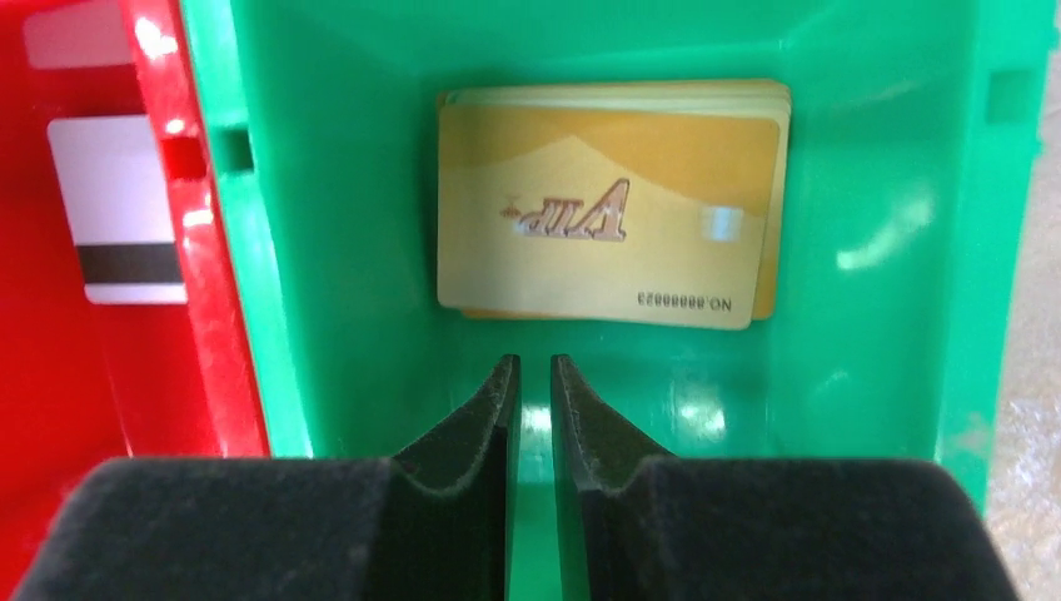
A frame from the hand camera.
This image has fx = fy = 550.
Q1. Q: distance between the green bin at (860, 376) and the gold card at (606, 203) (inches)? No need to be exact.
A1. About 3 in, straight-line.

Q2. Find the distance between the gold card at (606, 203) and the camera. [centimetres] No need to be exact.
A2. Looks like 14 cm.

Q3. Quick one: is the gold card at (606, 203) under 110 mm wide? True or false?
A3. true

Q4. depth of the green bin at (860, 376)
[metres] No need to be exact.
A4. I'd estimate 0.11 m.

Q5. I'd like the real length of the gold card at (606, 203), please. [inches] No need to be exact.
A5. It's 3 in long.

